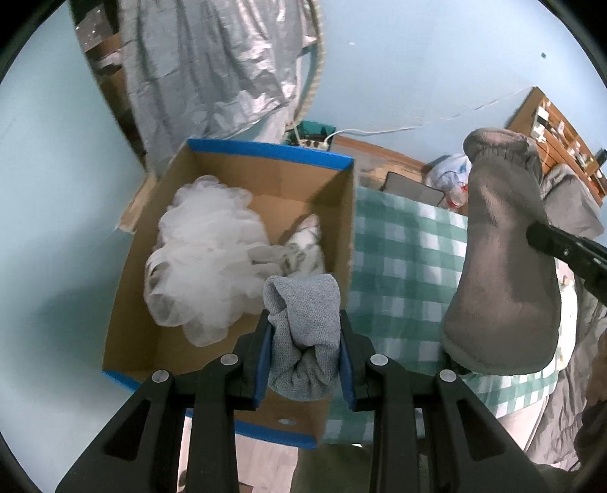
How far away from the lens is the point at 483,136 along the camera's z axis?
0.458 ft

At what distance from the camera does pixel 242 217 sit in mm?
241

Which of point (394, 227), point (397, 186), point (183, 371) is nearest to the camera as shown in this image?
point (183, 371)

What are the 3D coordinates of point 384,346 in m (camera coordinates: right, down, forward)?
(0.112, 0.124, 0.280)

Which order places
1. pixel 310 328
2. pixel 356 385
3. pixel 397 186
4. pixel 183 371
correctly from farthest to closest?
1. pixel 397 186
2. pixel 183 371
3. pixel 310 328
4. pixel 356 385

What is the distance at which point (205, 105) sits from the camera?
0.347 metres

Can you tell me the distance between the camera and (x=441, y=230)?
35.4 centimetres

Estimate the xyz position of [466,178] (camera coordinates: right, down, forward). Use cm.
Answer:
(92.1, -42.7, 100.7)

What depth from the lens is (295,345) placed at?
0.098 m

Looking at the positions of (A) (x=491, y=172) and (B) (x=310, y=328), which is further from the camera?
(A) (x=491, y=172)

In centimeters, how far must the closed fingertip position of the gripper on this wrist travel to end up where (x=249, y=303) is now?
11.9

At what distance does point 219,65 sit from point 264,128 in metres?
0.539

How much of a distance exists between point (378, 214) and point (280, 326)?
1.002 feet

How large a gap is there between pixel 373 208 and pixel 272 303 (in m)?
0.297

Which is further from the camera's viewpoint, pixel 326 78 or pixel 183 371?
pixel 326 78

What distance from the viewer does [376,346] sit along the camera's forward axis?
11.05 inches

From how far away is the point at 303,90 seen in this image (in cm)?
101.5

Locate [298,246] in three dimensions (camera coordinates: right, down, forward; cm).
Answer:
(-0.3, -1.0, 28.1)

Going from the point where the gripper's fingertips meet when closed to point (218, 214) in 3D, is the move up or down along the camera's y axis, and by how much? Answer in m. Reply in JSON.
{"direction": "up", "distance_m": 0.075}

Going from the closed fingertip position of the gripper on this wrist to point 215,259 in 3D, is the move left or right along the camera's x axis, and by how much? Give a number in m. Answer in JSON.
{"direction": "left", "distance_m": 0.080}

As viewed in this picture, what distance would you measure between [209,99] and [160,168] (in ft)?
0.596

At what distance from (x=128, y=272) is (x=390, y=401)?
0.256 m

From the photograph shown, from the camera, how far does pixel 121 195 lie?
0.897 ft

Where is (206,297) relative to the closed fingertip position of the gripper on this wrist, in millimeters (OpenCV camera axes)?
(-89, 5, 73)

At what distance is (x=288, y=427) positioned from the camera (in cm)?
17.6

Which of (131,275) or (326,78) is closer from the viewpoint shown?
(131,275)

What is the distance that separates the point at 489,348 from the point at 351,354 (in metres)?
0.105
